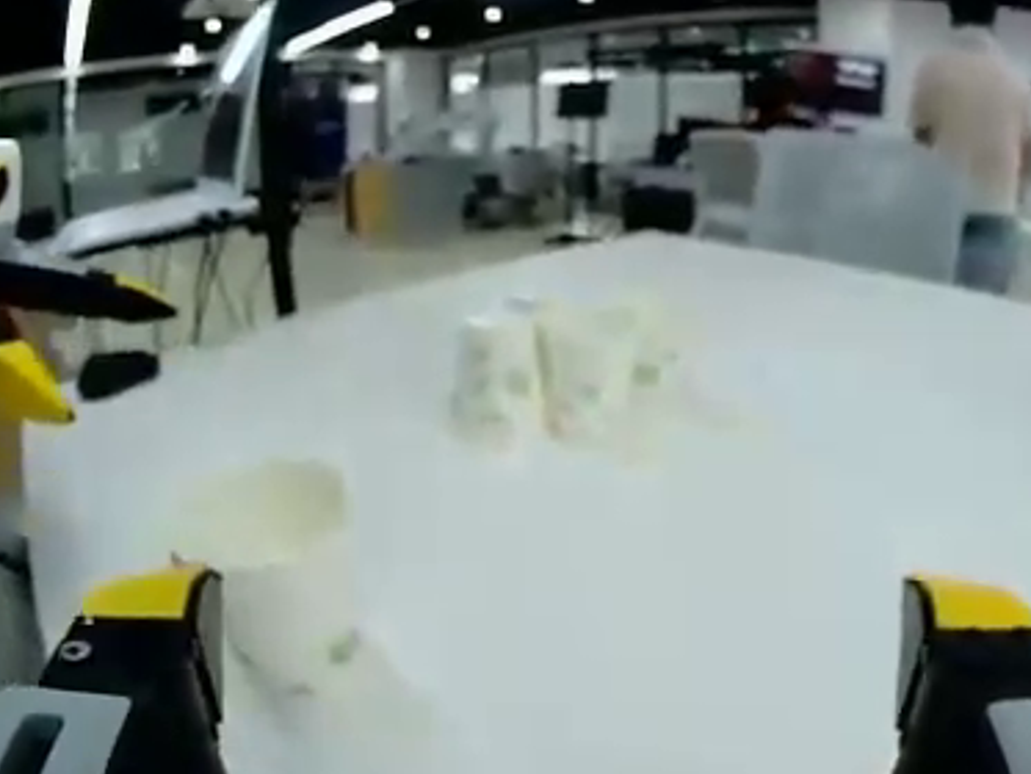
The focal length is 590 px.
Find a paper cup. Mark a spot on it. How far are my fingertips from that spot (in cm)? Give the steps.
Where the fingertips would meet: at (600, 562), depth ≈ 12.8 cm
Paper cup: at (498, 385), depth ≈ 39.8 cm
Ahead = object depth − fingertip depth = 39.8 − 12.8 = 27.0 cm
Right of the fingertips ≈ -4.8 cm
Down from the fingertips ≈ -1.3 cm
Straight-line distance = √(ahead² + right² + down²) = √(27.0² + (-4.8)² + (-1.3)²) = 27.5 cm
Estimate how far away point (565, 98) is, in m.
4.82
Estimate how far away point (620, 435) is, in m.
0.42
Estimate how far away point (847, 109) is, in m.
2.65
